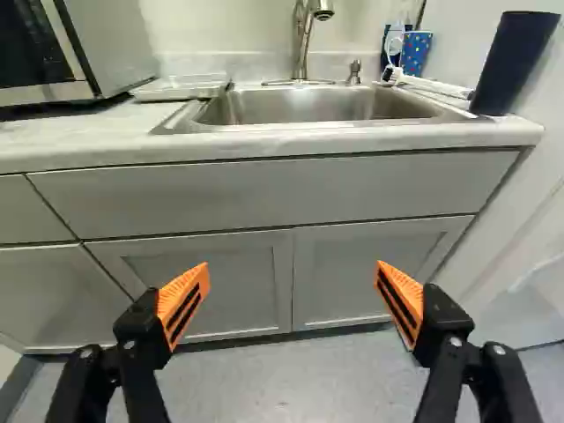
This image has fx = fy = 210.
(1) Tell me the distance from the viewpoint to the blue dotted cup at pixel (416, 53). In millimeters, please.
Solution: 644 millimeters
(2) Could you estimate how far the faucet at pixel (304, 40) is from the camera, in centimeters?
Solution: 65.2 centimeters
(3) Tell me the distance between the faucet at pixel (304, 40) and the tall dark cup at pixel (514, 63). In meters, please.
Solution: 0.542 meters
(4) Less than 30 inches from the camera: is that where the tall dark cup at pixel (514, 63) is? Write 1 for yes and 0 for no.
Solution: 1
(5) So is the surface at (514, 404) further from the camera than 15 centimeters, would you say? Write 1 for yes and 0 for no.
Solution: 0
